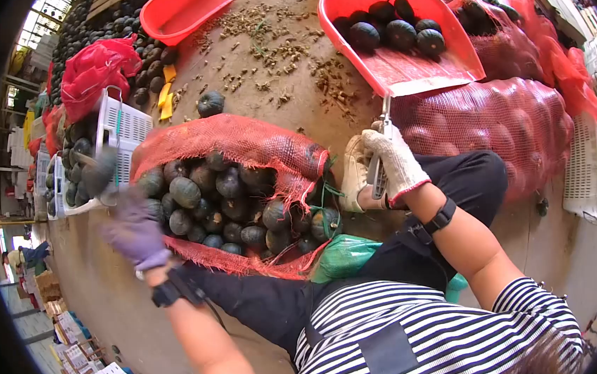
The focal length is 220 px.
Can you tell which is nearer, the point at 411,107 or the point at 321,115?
the point at 411,107

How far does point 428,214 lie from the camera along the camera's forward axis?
294 mm

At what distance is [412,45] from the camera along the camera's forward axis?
1.684ft

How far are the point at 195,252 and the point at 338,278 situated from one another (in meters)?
0.489

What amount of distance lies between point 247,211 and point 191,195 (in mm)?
201

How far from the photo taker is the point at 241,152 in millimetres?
567

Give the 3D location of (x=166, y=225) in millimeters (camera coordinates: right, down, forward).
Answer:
(-448, 131, 622)

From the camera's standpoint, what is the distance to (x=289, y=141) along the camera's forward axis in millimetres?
552

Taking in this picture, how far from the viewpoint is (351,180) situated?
0.597 metres

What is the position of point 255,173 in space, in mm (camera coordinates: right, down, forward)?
(-120, -38, 594)

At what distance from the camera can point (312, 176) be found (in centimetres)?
55.6

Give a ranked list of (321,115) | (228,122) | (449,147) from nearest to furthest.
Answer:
1. (449,147)
2. (228,122)
3. (321,115)

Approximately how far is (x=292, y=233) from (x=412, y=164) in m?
0.441

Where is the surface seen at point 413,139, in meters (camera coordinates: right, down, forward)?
(0.287, -0.117, 0.478)

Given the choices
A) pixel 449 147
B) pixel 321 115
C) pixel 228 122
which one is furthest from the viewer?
pixel 321 115

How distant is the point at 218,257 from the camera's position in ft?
2.134

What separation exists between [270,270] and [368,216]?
0.342m

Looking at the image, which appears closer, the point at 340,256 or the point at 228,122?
the point at 340,256

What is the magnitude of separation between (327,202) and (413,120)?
13.29 inches

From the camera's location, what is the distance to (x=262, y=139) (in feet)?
1.822

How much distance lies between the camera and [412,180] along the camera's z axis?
292 mm

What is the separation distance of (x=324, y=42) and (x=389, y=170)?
2.093 feet

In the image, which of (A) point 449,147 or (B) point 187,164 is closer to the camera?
(A) point 449,147
